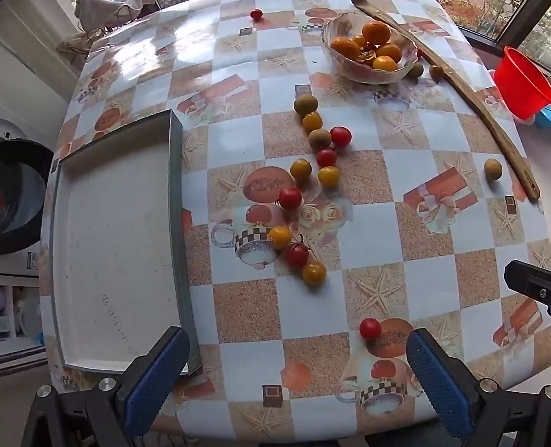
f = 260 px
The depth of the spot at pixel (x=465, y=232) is 0.241 m.
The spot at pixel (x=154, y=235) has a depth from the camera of 0.273 m.
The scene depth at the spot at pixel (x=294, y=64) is 0.314 m.
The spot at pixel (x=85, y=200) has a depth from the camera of 0.300 m.
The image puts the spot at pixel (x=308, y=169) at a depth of 0.258 m.
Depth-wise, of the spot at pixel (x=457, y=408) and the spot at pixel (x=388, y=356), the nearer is the spot at pixel (x=457, y=408).
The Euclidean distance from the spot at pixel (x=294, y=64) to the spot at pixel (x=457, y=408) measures 0.385 m.
